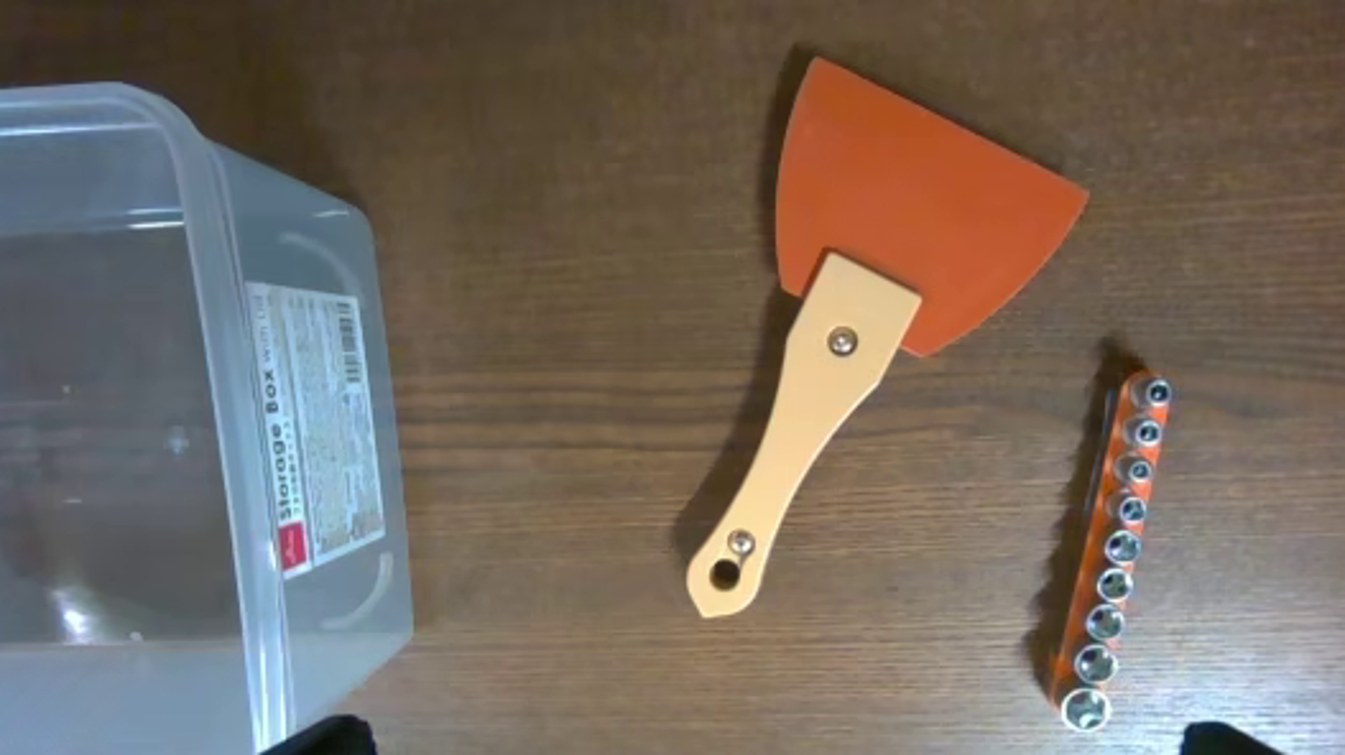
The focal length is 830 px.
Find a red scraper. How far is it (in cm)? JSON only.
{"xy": [925, 218], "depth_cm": 26.8}
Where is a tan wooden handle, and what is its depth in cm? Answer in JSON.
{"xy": [858, 309], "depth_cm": 27.1}
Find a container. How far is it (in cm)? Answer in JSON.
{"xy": [190, 598], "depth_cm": 31.9}
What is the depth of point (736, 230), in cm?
28.7
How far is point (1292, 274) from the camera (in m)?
0.275
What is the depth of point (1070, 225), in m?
0.266
